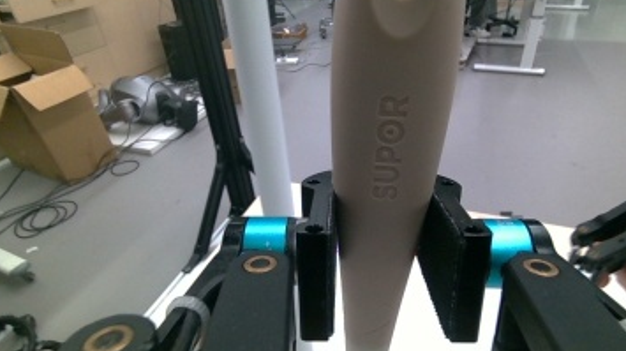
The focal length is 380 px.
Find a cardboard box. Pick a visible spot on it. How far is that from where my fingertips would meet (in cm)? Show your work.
Where the fingertips would meet: pixel (373, 210), depth ~ 11.4 cm
Cardboard box: pixel (27, 85), depth ~ 156.1 cm
Forward = object depth - fingertip depth = 156.1 - 11.4 = 144.7 cm
Right of the fingertips ~ -129.9 cm
Down from the fingertips ~ -41.7 cm
Total distance = sqrt(forward**2 + right**2 + down**2) = sqrt(144.7**2 + (-129.9)**2 + (-41.7)**2) = 198.9 cm
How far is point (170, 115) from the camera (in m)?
2.255
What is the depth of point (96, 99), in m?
2.298
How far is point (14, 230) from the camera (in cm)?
161.8
